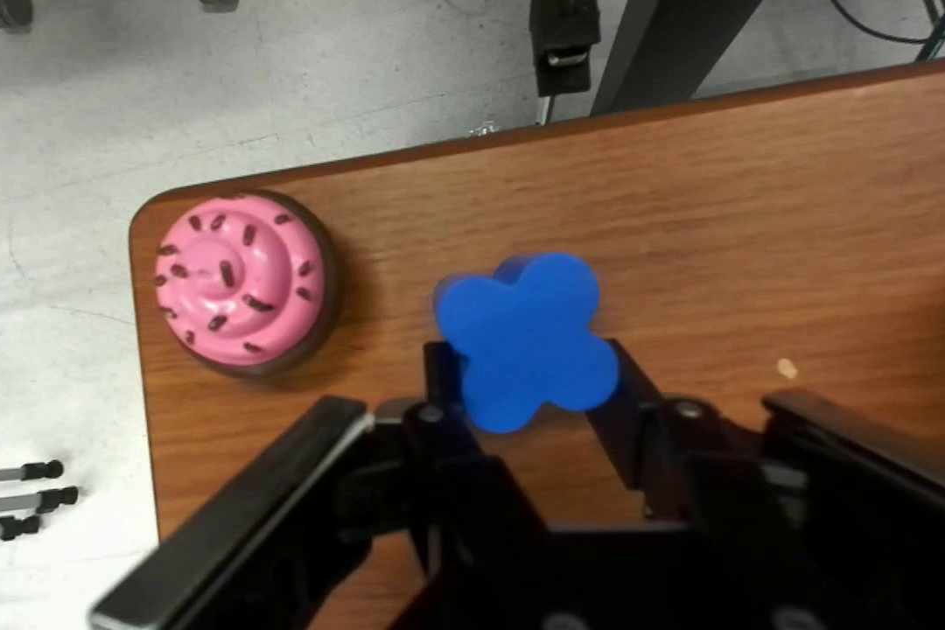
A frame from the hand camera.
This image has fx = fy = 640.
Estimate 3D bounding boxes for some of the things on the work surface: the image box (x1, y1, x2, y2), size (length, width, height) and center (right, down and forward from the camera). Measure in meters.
1. pink toy cupcake: [155, 192, 341, 376]; [0.046, 0.044, 0.042]; [-0.058, -0.007, 0.179] m

